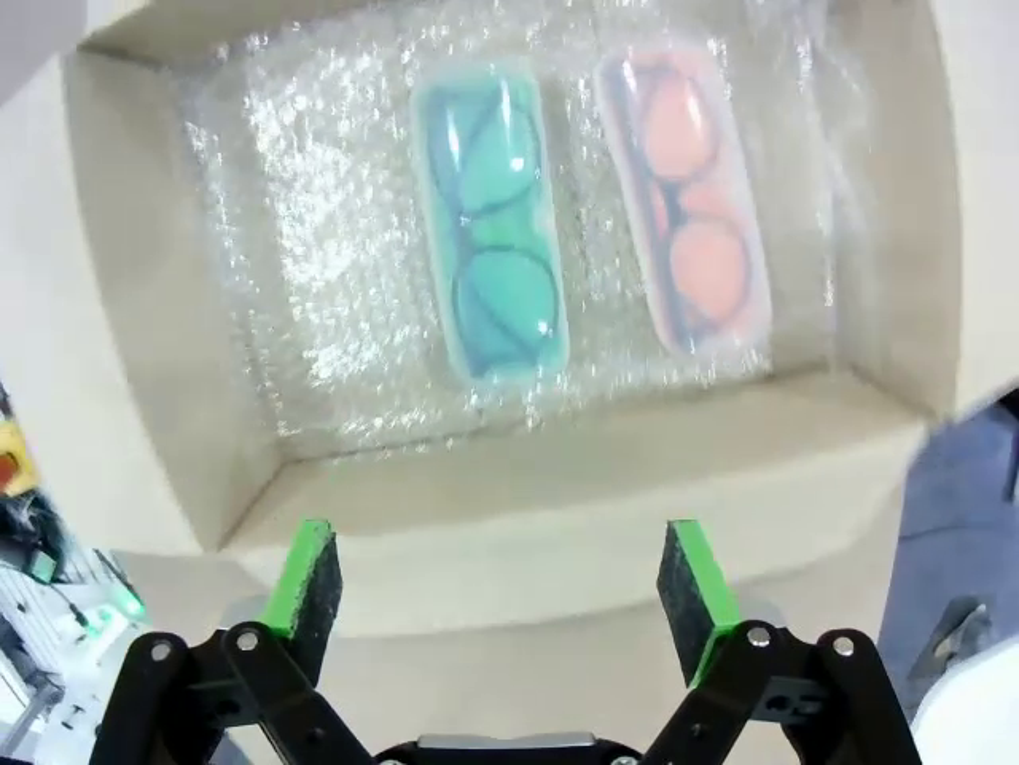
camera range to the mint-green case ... 26 cm.
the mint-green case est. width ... 6 cm.
